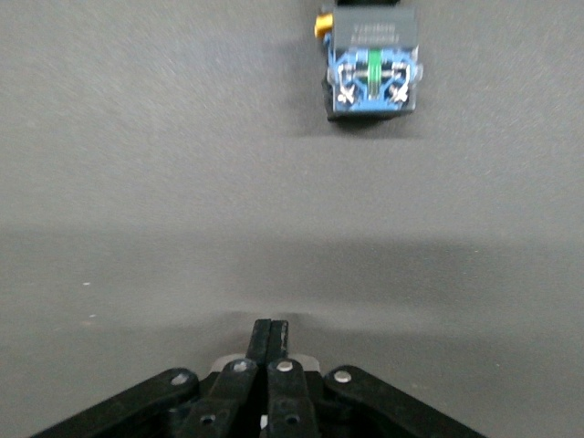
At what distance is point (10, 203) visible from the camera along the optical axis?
17.1 cm

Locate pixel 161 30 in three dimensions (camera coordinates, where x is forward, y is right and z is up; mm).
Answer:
(159, -60, 87)

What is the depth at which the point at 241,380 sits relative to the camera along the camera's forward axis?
11.1 centimetres

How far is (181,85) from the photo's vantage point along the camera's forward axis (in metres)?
0.163

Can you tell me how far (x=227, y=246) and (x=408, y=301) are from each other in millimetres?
96

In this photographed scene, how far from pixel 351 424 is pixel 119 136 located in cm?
15.5

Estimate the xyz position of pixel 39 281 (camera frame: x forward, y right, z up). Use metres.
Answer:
(0.177, -0.129, -0.030)

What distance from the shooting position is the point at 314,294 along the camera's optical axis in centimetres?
18.0

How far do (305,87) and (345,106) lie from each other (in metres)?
0.034

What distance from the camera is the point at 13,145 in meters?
0.166

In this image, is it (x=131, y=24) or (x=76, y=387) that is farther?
(x=76, y=387)

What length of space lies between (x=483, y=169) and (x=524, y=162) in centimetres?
2.0

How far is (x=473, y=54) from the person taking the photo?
16.2 centimetres

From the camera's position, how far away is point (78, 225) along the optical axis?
0.173m

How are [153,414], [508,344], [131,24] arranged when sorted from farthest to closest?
[508,344], [131,24], [153,414]

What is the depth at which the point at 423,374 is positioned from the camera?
0.188 metres

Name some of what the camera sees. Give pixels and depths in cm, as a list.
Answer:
- button (371,67): 13.6 cm

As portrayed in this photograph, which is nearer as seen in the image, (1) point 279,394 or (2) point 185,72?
(1) point 279,394
